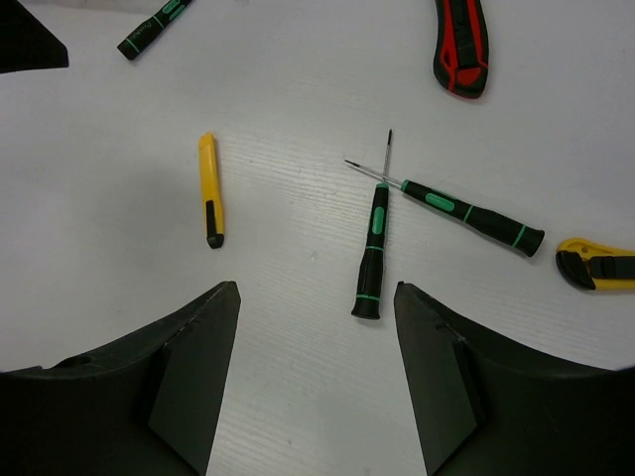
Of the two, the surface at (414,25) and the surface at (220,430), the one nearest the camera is the surface at (220,430).
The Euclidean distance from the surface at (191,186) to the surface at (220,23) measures 17 centimetres.
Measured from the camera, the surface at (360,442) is 25 centimetres away.
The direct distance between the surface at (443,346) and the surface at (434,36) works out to 30 centimetres.
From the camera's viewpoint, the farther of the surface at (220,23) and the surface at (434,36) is the surface at (220,23).
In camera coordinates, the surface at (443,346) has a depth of 9 centimetres.
